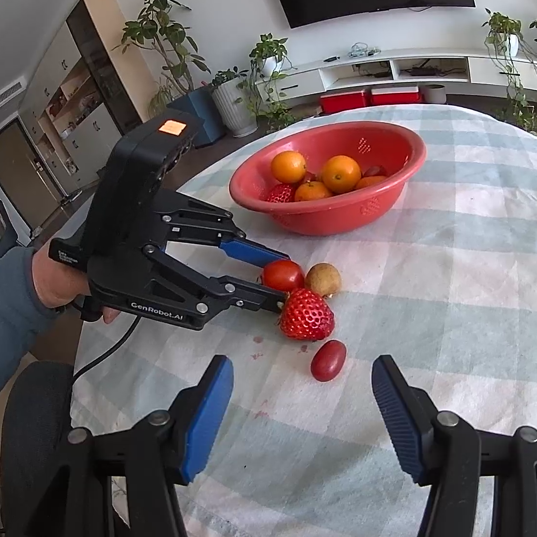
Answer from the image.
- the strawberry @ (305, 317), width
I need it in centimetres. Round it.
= 4
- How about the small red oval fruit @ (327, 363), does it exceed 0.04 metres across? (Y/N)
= N
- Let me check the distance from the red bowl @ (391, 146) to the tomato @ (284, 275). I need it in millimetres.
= 192
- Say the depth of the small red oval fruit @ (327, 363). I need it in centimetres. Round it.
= 17
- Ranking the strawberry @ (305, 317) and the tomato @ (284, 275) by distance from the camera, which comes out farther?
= tomato
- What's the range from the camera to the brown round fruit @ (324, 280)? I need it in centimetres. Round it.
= 21
